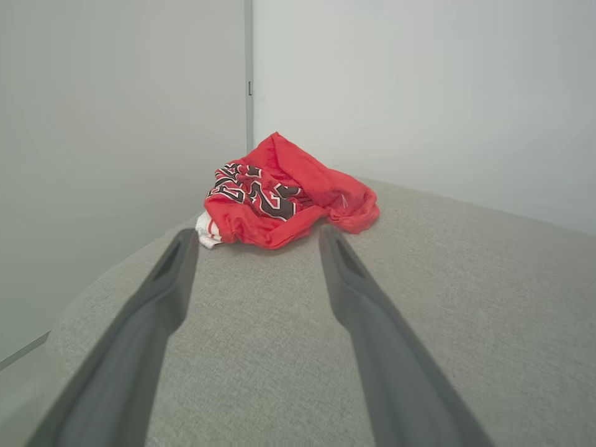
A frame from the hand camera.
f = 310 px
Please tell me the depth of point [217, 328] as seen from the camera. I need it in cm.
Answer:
26.0 cm
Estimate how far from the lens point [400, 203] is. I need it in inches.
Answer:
18.3 in
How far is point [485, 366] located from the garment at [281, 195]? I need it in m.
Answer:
0.251 m
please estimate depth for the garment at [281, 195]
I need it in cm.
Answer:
36.7 cm
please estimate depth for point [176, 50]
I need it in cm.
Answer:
60.8 cm
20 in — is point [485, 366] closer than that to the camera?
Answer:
Yep
